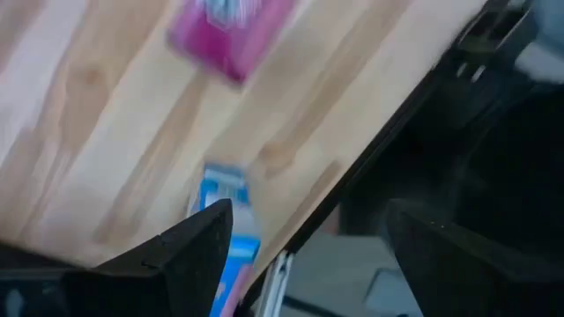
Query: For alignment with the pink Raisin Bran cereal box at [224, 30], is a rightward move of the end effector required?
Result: No
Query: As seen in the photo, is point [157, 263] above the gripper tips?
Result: No.
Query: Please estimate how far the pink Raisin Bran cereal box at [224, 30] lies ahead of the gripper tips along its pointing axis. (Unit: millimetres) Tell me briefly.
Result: The pink Raisin Bran cereal box at [224, 30]: 45 mm.
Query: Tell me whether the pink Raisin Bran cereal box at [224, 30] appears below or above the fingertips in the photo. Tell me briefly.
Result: The pink Raisin Bran cereal box at [224, 30] appears above the fingertips in the photo.
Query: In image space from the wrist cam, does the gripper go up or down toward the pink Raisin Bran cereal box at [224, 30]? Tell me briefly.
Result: Go up.
